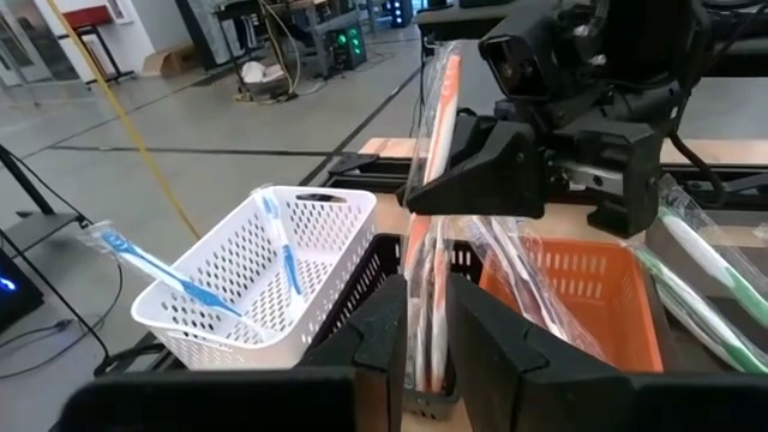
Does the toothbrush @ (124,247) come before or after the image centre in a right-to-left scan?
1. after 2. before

1.

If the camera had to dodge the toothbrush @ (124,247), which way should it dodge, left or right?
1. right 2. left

1.

